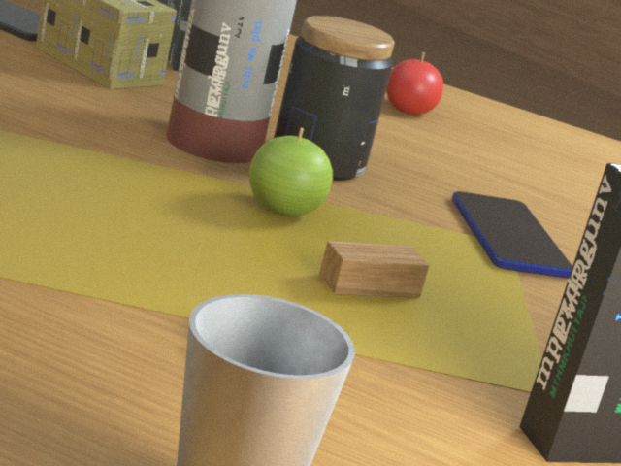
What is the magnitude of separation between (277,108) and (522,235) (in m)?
0.323

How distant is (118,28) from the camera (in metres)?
1.234

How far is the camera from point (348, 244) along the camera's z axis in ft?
3.151

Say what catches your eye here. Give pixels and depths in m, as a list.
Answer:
- block [374,269]: 0.945 m
- jar [337,90]: 1.124 m

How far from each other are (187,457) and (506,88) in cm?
394.3

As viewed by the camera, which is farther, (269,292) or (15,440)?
(269,292)

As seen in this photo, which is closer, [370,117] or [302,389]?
[302,389]

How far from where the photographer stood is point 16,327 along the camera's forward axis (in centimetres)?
79.9

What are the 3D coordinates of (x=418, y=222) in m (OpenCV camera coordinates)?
(0.092, -0.009, 1.116)

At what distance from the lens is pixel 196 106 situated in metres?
1.129

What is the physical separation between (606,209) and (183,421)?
0.283 meters

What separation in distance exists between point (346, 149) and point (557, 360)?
407mm

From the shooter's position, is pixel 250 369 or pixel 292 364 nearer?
pixel 250 369

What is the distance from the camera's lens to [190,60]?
1.125 meters

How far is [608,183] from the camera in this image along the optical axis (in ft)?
2.470

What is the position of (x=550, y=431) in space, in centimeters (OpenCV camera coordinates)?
(14.5, 12.0, 79.0)

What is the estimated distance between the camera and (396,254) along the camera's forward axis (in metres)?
0.962

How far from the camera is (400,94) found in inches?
54.39
